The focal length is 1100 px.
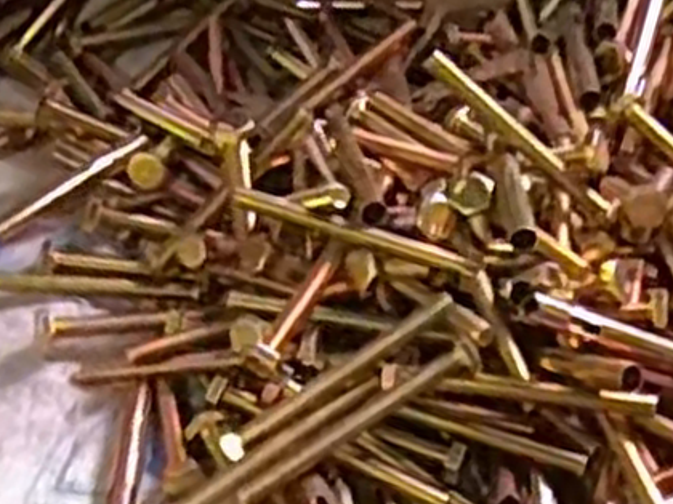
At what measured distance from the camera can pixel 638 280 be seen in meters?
0.460

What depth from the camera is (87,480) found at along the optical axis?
43.5cm

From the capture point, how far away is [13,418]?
1.498ft

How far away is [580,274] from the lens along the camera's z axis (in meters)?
0.443

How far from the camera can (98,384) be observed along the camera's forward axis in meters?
0.470

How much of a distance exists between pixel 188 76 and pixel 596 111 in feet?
0.726

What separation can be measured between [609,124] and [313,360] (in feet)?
0.695

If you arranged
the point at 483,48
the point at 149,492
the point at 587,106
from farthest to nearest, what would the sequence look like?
the point at 483,48 > the point at 587,106 > the point at 149,492

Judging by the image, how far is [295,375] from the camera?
1.444 feet

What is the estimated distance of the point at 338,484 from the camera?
42.8 centimetres

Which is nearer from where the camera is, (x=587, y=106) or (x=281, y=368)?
(x=281, y=368)

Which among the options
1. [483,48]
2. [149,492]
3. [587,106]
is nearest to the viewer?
[149,492]

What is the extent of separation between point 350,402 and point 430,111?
0.188 meters

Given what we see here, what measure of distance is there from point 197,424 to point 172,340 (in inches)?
1.57

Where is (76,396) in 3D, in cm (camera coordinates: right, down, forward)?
(-10.9, 6.1, 46.6)

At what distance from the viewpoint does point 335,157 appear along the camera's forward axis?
50.2cm

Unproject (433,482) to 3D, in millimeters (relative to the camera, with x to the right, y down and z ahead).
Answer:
(38, 91, 430)

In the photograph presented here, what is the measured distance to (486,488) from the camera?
0.435 metres

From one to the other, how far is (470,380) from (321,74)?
0.208m

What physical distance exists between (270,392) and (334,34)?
0.926ft

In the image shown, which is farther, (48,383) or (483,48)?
(483,48)

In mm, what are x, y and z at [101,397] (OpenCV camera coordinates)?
(-99, 62, 467)
